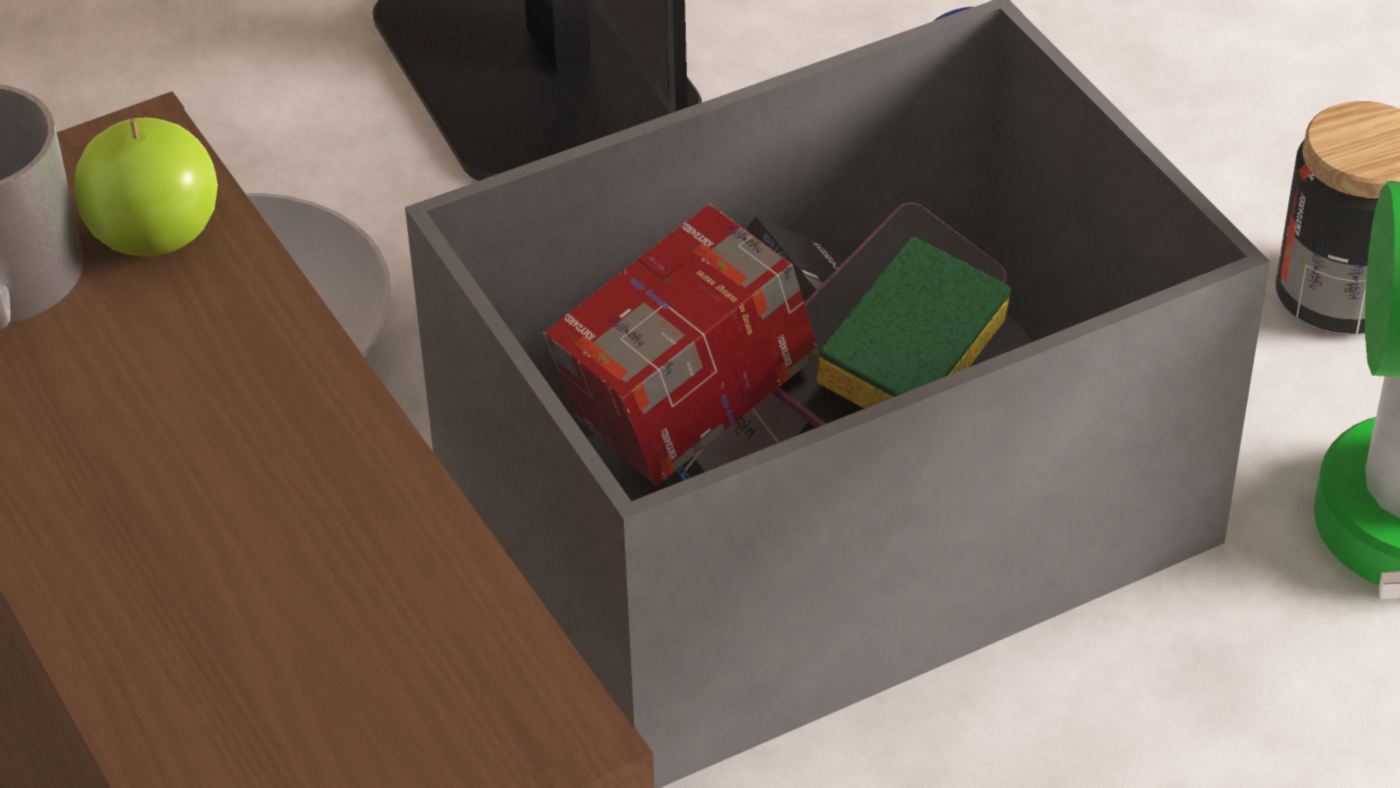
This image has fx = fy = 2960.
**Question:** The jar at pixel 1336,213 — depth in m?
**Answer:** 1.76 metres

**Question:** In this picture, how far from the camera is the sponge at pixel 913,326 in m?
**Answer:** 1.57 metres

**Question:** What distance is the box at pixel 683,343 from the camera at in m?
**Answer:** 1.51 metres

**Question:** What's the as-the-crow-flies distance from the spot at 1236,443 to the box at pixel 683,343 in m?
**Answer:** 0.34 metres

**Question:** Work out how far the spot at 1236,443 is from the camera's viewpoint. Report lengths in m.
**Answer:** 1.65 metres

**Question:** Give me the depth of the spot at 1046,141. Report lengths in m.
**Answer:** 1.71 metres

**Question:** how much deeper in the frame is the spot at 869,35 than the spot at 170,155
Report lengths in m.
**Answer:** 0.68 metres

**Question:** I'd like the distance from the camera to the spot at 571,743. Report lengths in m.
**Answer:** 1.19 metres

